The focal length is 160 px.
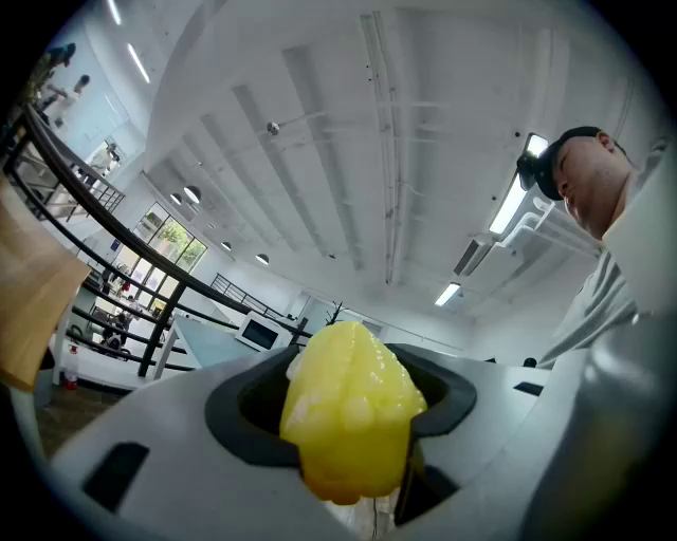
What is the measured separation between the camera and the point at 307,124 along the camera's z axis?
1.900m

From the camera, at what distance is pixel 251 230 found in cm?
615.3

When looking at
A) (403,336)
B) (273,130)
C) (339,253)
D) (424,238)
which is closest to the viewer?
(273,130)

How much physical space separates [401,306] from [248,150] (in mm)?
5985

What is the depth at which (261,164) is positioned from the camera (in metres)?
3.293

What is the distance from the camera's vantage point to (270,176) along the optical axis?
360.4 cm

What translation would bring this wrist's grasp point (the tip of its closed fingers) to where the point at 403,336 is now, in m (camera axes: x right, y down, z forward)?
(1.822, 1.916, 4.140)

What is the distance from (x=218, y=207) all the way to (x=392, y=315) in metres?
7.820

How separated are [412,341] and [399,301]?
1.275m

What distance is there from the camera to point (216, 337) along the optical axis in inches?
36.42

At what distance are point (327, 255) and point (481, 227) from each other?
15.846 ft

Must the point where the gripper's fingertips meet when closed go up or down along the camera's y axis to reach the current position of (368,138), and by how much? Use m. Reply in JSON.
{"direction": "up", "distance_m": 1.963}

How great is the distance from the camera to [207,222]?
5278mm

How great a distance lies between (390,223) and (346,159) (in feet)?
4.656

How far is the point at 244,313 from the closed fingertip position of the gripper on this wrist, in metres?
1.654

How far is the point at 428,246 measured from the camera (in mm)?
3022

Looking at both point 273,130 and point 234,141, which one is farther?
point 234,141

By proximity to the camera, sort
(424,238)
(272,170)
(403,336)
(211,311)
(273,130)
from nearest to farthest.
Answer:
(273,130)
(424,238)
(272,170)
(403,336)
(211,311)

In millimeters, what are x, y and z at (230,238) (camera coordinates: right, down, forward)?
(-5216, -1448, 6643)

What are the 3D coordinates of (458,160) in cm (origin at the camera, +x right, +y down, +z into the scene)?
(150.7, -139.0, 152.6)

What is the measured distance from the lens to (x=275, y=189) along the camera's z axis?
3.970 meters

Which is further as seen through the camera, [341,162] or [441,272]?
[441,272]

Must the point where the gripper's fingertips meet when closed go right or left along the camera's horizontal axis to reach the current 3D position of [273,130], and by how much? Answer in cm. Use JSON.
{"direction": "left", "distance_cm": 85.2}

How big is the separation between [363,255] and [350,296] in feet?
4.961

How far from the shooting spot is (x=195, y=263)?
6080mm

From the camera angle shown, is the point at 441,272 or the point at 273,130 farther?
the point at 441,272

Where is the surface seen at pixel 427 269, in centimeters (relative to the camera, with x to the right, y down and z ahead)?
(214.5, 3.1, 363.4)
